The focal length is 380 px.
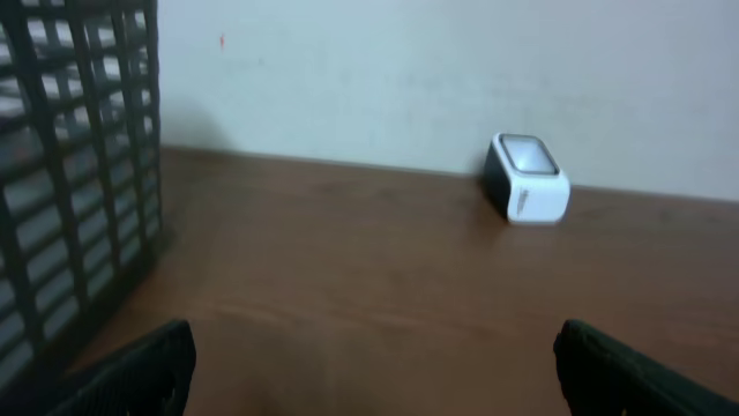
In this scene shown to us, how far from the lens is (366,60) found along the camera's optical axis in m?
0.534

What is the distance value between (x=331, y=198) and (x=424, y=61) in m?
0.236

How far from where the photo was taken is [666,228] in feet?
1.831

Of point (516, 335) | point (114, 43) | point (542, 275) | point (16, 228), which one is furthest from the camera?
point (542, 275)

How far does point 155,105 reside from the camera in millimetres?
290

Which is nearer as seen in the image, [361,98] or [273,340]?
[273,340]

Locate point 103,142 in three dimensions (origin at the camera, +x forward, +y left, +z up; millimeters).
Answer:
(238, 173, 42)

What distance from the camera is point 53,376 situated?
0.779 feet

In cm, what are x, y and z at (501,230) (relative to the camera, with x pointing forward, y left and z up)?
(49.2, -17.0, -2.8)

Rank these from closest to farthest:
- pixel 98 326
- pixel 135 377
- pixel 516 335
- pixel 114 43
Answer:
pixel 135 377
pixel 114 43
pixel 98 326
pixel 516 335

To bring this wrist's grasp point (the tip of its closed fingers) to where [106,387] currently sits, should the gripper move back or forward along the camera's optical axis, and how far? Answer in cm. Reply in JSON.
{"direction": "back", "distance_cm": 2.7}

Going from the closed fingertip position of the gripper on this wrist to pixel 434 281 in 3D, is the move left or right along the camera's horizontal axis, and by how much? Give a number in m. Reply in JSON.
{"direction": "right", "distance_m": 0.065}

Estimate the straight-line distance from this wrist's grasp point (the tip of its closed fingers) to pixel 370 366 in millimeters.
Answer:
216

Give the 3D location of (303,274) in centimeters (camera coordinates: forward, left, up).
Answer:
(37.5, 6.9, -6.6)

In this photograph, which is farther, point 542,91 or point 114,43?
point 542,91

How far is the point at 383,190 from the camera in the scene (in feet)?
1.811

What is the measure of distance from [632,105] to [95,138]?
2.263 feet

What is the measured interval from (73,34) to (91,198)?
98 millimetres

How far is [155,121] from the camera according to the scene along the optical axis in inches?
11.64

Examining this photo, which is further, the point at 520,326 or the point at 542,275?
the point at 542,275

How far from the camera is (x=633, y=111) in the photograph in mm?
588

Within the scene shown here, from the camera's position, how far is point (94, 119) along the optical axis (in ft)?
0.739

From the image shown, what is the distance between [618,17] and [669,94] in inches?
6.25

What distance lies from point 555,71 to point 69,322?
628mm

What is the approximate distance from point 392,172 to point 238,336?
375 millimetres

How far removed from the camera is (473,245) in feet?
1.491

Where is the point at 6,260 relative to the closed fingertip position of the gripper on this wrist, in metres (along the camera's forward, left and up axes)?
(0.088, 0.180, 0.008)
